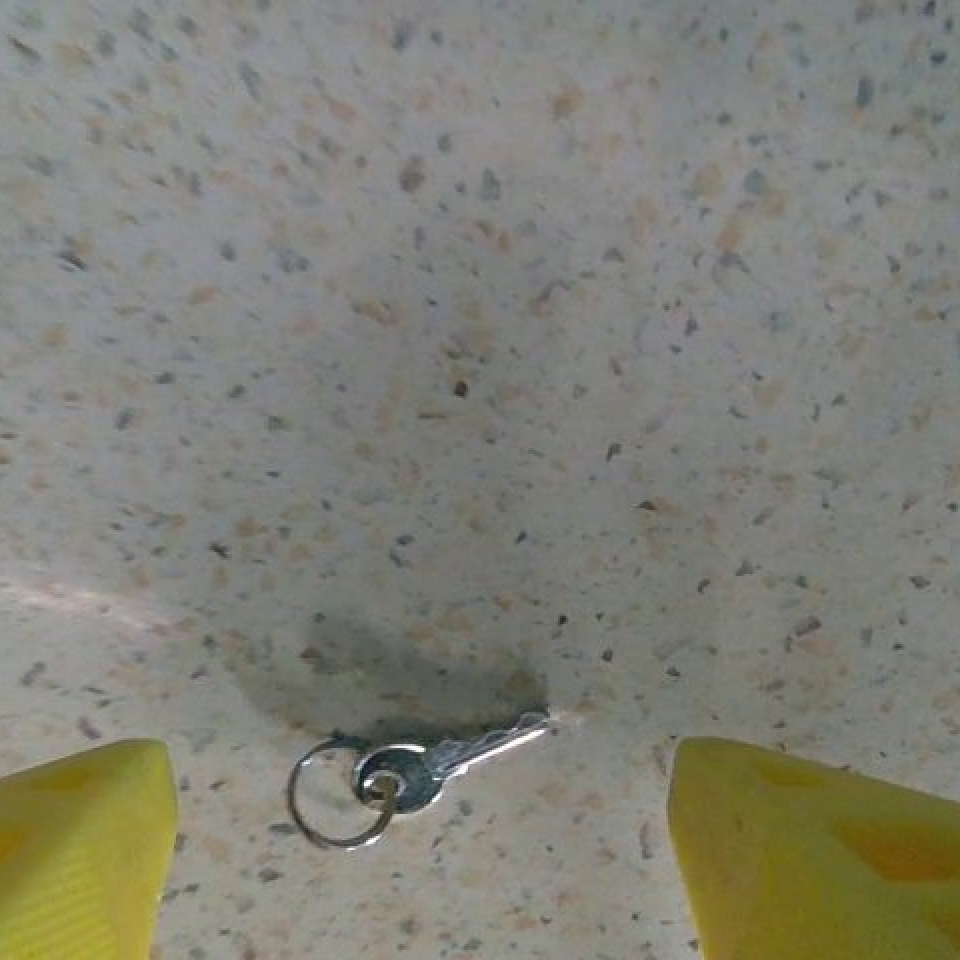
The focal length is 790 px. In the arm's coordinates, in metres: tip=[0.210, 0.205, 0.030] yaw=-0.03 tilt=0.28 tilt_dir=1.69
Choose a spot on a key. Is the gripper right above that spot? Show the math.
Key: at (417, 769)
Going straight down, the gripper lands at: (426, 699)
Offset right in the picture ≈ -0.002 m
Offset up in the picture ≈ -0.011 m
Picture right, in the arm's axes = (cos(yaw), sin(yaw)) = (cos(-0.03), sin(-0.03)) = (1.000, -0.030)
Picture up, in the arm's axes = (-sin(yaw), cos(yaw)) = (0.030, 1.000)
Move = offset right · picture right + offset up · picture up = -0.002 · (1.000, -0.030) + (-0.011) · (0.030, 1.000) = (-0.002, -0.011) m
Target = tip + move = (0.210, 0.205) + (-0.002, -0.011) = (0.208, 0.194) m
Length of the move = √((-0.002)² + (-0.011)²) = 0.011 m
Lined up (within 0.02 m)? 0.011 < 0.02, so yes
